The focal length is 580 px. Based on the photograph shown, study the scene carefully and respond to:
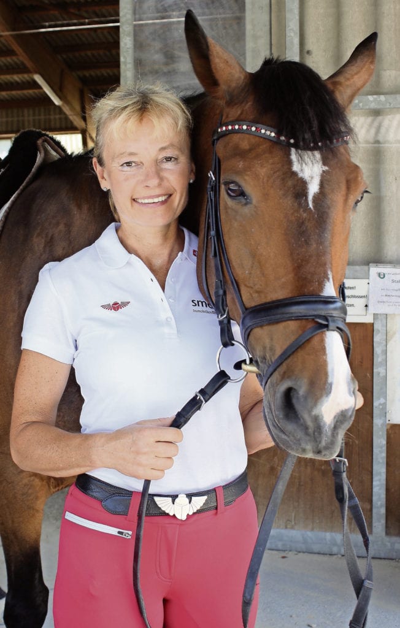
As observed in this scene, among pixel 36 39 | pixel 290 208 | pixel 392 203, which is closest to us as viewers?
pixel 290 208

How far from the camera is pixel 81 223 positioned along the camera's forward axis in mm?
1910

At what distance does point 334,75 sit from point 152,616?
139 cm

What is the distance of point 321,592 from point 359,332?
135 centimetres

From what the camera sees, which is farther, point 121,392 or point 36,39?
point 36,39

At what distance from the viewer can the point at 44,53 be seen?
10.0 metres

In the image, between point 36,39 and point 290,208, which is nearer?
point 290,208

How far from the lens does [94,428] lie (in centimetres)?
127

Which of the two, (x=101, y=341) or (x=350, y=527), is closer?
(x=101, y=341)

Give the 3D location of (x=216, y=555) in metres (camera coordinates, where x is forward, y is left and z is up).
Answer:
(1.21, -0.03, -0.51)

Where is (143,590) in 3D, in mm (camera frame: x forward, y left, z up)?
(1159, 114, -557)

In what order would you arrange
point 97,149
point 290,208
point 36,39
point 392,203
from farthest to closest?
1. point 36,39
2. point 392,203
3. point 97,149
4. point 290,208

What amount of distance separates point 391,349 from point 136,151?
7.35 ft

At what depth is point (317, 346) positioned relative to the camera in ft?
3.45

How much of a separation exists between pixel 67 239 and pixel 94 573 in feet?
3.62

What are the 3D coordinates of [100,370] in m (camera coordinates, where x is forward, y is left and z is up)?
(1.24, 0.21, -0.12)

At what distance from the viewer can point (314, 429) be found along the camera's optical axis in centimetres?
101

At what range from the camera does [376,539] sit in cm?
317

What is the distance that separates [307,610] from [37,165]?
2355 millimetres

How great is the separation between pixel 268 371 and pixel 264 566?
242 centimetres

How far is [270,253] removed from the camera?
1.16 metres

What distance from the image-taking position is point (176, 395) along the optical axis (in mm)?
1251

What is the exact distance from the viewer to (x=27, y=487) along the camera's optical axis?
196 centimetres
